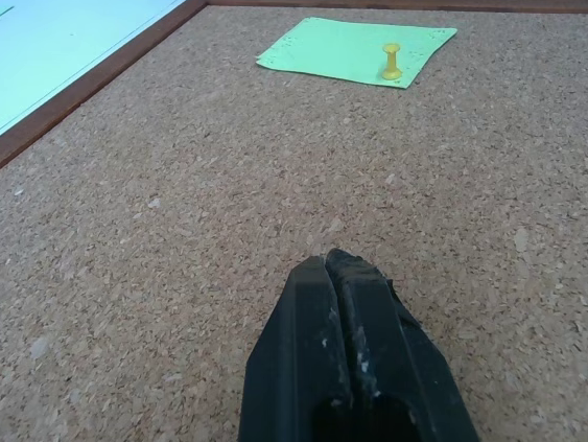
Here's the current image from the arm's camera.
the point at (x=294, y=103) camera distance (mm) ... 168
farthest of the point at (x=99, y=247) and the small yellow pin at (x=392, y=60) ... small yellow pin at (x=392, y=60)
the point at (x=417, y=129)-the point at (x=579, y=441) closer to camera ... point at (x=579, y=441)
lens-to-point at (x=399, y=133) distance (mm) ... 145
